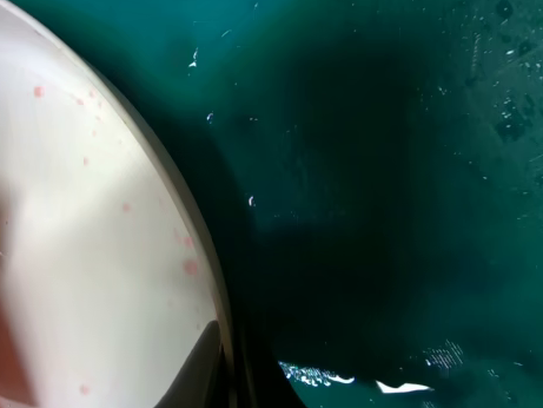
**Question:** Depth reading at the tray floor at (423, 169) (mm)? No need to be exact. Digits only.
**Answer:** 81

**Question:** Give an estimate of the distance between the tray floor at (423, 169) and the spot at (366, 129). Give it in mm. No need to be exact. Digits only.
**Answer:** 14

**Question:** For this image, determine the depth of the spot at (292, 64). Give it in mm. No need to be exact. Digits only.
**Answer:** 82

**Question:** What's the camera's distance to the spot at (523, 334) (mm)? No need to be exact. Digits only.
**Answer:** 84

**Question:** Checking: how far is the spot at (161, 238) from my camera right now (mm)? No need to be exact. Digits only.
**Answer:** 96

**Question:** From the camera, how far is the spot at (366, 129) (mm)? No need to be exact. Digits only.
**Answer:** 82

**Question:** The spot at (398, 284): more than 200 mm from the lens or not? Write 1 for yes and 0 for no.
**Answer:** 0

